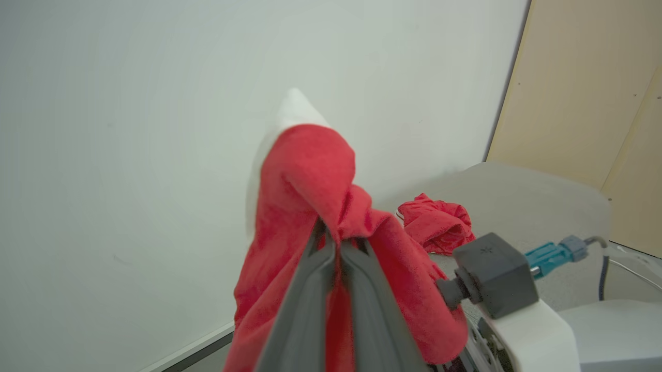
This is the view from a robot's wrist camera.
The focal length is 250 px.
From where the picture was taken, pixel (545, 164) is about 141.8 cm away.
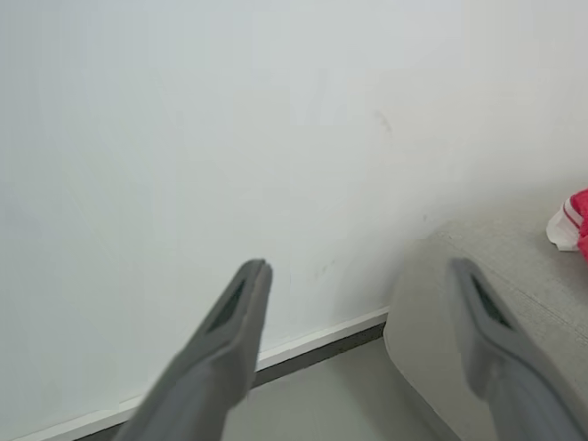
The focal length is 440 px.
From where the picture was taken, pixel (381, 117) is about 60.1 cm away.
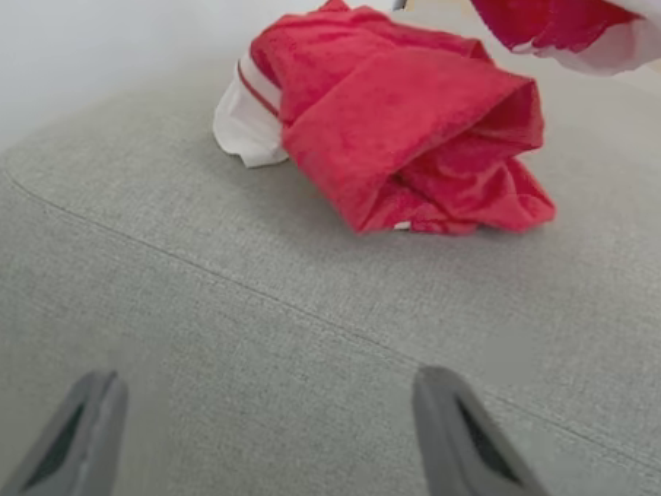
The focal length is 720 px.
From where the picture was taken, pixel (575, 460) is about 33.4 cm away.
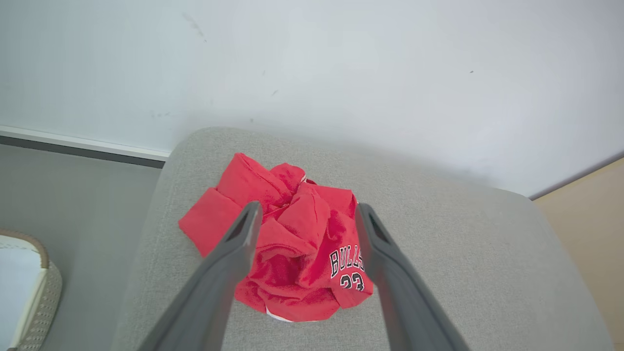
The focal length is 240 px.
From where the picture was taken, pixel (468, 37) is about 35.3 cm away.
